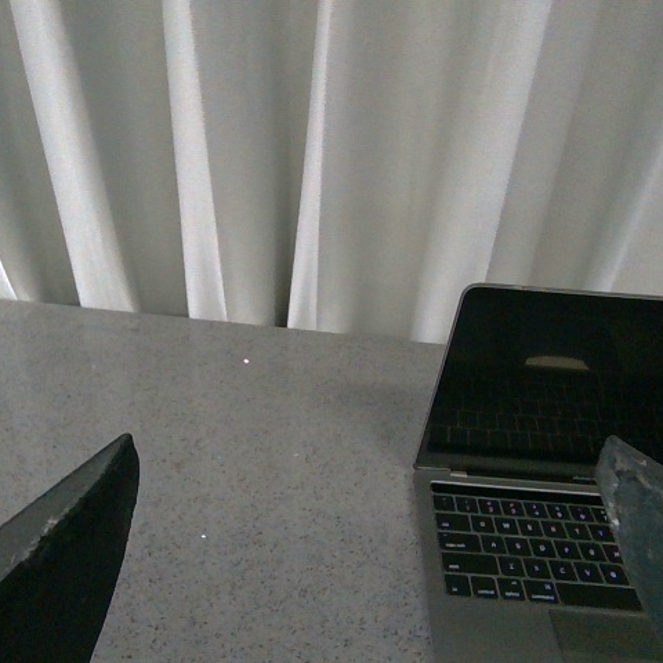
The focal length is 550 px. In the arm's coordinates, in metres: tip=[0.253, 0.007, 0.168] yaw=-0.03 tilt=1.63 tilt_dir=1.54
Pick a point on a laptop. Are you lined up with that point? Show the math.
Laptop: pixel (507, 567)
Where the gripper would land, going straight down: below the picture
Offset right in the picture ≈ 0.140 m
Offset up in the picture ≈ 0.199 m
Picture right, in the arm's axes = (cos(yaw), sin(yaw)) = (cos(-0.03), sin(-0.03)) = (1.000, -0.030)
Picture up, in the arm's axes = (-sin(yaw), cos(yaw)) = (0.030, 1.000)
Move = offset right × picture right + offset up × picture up = 0.140 × (1.000, -0.030) + 0.199 × (0.030, 1.000) = (0.146, 0.195) m
New position = tip + move = (0.253, 0.007) + (0.146, 0.195) = (0.399, 0.202) m
Distance to move = √(0.146² + 0.195²) = 0.244 m
Lined up (within 0.02 m)? 0.244 ≥ 0.02, so no
